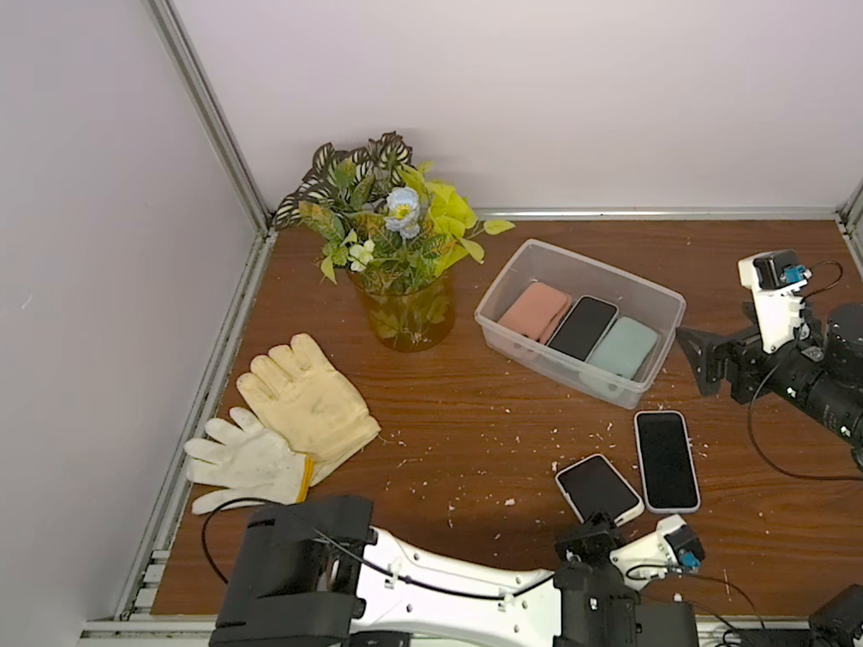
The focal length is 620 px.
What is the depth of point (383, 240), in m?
0.913
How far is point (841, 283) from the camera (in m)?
1.133
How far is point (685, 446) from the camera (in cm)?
91.6
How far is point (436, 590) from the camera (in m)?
0.450
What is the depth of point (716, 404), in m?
0.975
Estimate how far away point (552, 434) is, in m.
0.942
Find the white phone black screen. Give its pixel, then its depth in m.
(664, 446), 0.920 m
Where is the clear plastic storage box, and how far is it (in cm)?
(593, 328), 104.8 cm
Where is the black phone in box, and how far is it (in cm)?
(580, 333), 104.6 cm
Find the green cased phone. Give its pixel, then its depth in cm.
(626, 339), 103.6 cm
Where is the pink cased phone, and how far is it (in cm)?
(537, 313), 106.6 cm
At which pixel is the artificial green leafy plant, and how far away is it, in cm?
(390, 224), 87.0 cm
